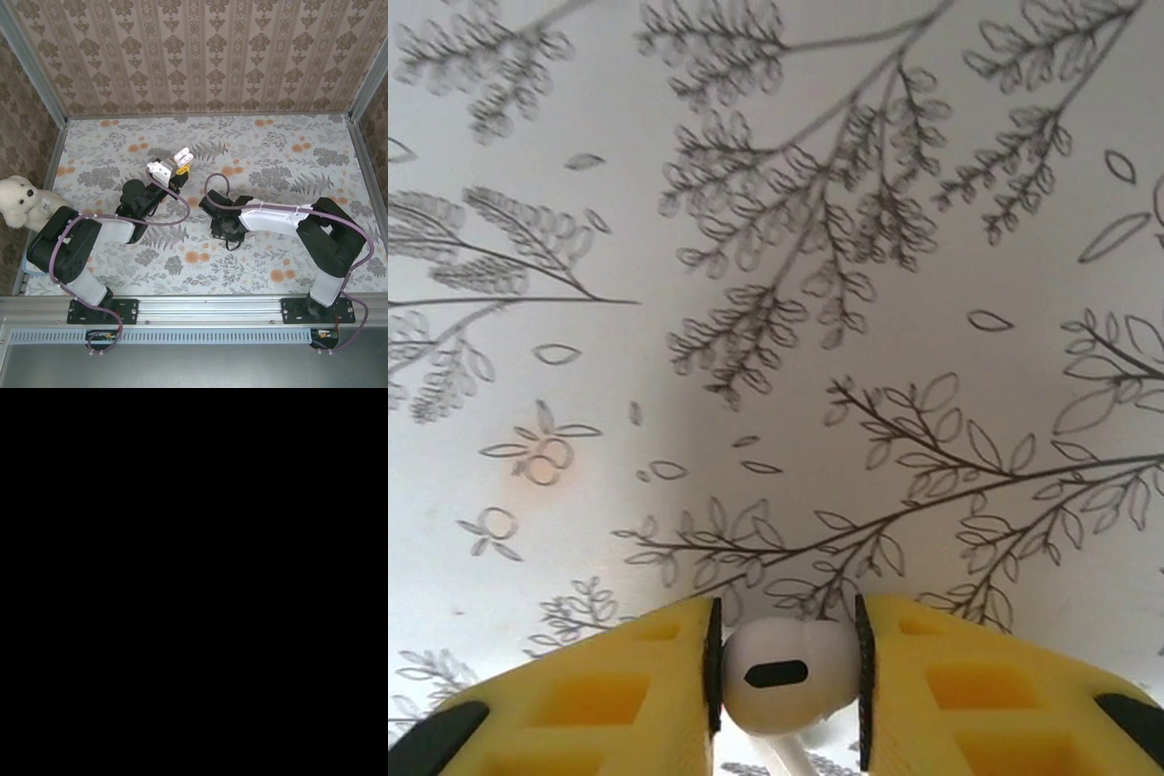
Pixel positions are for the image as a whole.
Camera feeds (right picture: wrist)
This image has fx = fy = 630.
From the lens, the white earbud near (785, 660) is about 8.5 centimeters away.
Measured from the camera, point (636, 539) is 9.8 centimeters away.
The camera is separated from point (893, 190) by 8.0 centimeters.
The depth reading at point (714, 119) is 8.1 centimeters.
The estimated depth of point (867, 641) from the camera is 7.8 centimeters.
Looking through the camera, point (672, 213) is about 8.5 centimeters away.
